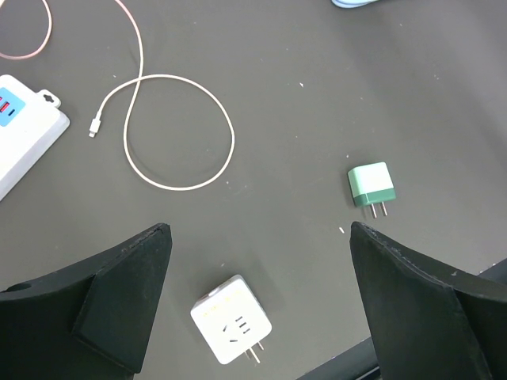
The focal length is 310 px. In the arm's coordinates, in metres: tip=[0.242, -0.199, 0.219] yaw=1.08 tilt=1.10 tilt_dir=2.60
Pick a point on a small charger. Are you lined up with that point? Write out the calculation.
Small charger: at (230, 317)
Spot straight below the gripper: (245, 248)
Error right in the image ≈ -0.016 m
Error up in the image ≈ -0.064 m
Image right, in the arm's axes = (cos(yaw), sin(yaw)) = (cos(1.08), sin(1.08)) = (0.471, 0.882)
Image up, in the arm's axes = (-sin(yaw), cos(yaw)) = (-0.882, 0.471)
Move = error right * image right + error up * image up = -0.016 * (0.471, 0.882) + (-0.064) * (-0.882, 0.471) = (0.049, -0.044) m
Goal = tip + move = (0.242, -0.199) + (0.049, -0.044) = (0.291, -0.243) m
Distance to move = sqrt(0.049^2 + (-0.044)^2) = 0.066 m
Lined up (within 0.02 m)? 0.066 >= 0.02, so no
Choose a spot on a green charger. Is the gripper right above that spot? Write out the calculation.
Green charger: at (372, 186)
Spot straight below the gripper: (245, 248)
Error right in the image ≈ 0.141 m
Error up in the image ≈ 0.067 m
Image right, in the arm's axes = (cos(yaw), sin(yaw)) = (cos(1.08), sin(1.08)) = (0.471, 0.882)
Image up, in the arm's axes = (-sin(yaw), cos(yaw)) = (-0.882, 0.471)
Move = error right * image right + error up * image up = 0.141 * (0.471, 0.882) + 0.067 * (-0.882, 0.471) = (0.007, 0.156) m
Goal = tip + move = (0.242, -0.199) + (0.007, 0.156) = (0.249, -0.043) m
Distance to move = sqrt(0.007^2 + 0.156^2) = 0.156 m
Lined up (within 0.02 m)? 0.156 >= 0.02, so no
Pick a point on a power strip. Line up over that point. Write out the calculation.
Power strip: at (32, 123)
Spot straight below the gripper: (245, 248)
Error right in the image ≈ -0.229 m
Error up in the image ≈ 0.129 m
Image right, in the arm's axes = (cos(yaw), sin(yaw)) = (cos(1.08), sin(1.08)) = (0.471, 0.882)
Image up, in the arm's axes = (-sin(yaw), cos(yaw)) = (-0.882, 0.471)
Move = error right * image right + error up * image up = -0.229 * (0.471, 0.882) + 0.129 * (-0.882, 0.471) = (-0.222, -0.141) m
Goal = tip + move = (0.242, -0.199) + (-0.222, -0.141) = (0.020, -0.340) m
Distance to move = sqrt((-0.222)^2 + (-0.141)^2) = 0.263 m
Lined up already (within 0.02 m)? 0.263 >= 0.02, so no
